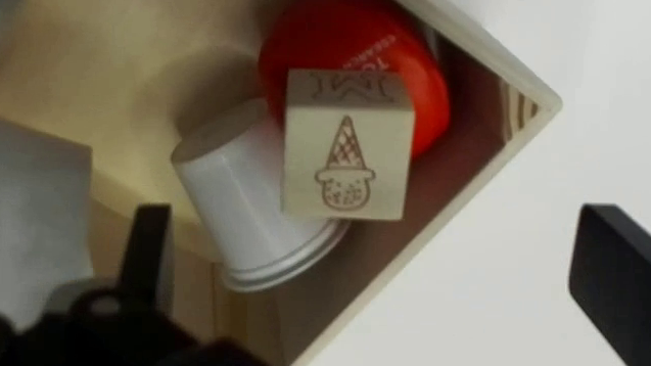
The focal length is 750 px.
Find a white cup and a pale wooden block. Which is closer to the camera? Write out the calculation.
White cup: pixel (226, 156), depth ≈ 20.9 cm
Pale wooden block: pixel (349, 131), depth ≈ 17.5 cm
Comparison: 17.5 < 20.9
Answer: pale wooden block
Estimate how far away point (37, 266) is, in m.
0.149
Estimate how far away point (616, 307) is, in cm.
14.1
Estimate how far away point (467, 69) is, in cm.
19.6
